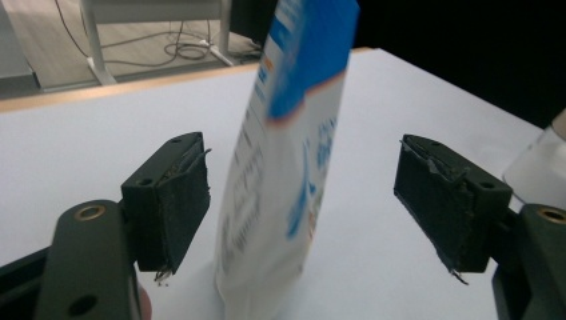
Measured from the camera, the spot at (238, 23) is 1.947 meters away.
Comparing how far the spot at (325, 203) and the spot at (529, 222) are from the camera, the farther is the spot at (325, 203).
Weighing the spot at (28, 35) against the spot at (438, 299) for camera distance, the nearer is the spot at (438, 299).
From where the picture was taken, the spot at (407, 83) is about 0.512 meters away.
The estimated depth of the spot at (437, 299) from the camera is 0.207 meters.
